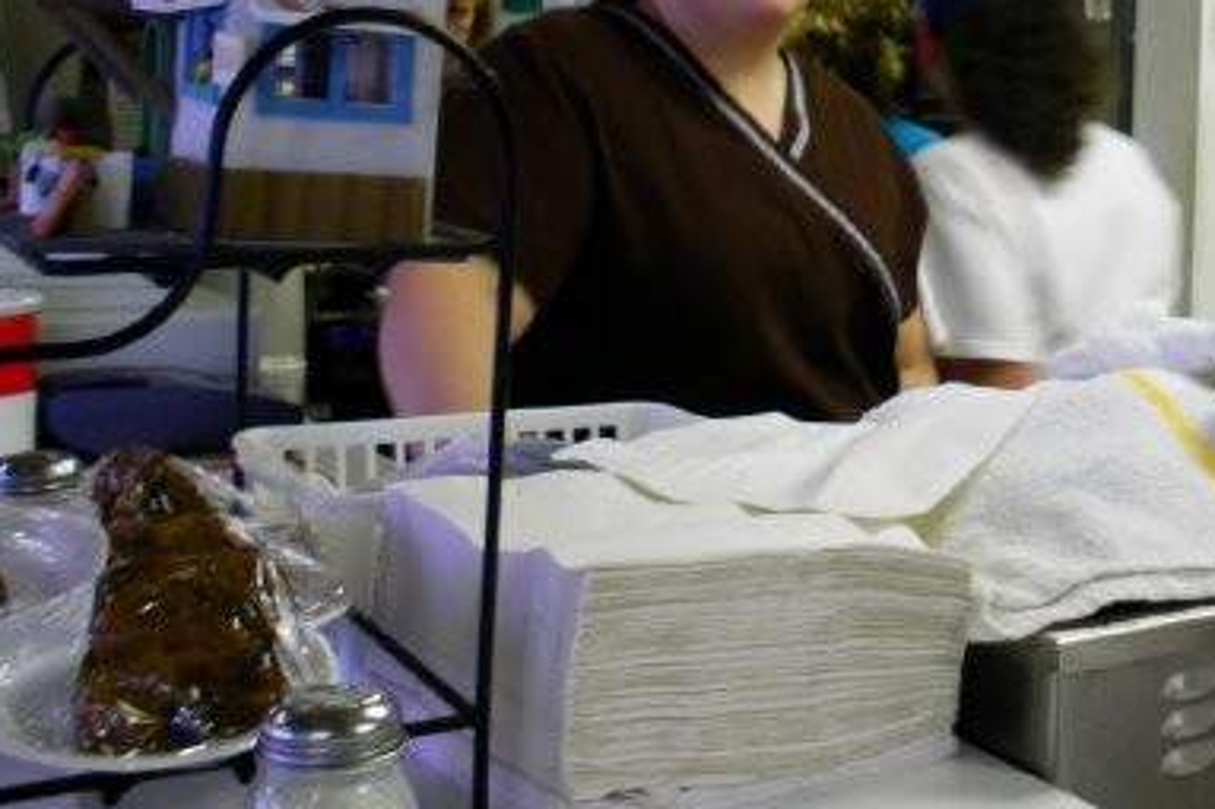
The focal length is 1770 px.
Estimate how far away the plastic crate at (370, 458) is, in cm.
114.9
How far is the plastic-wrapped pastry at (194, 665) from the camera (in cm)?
76.0
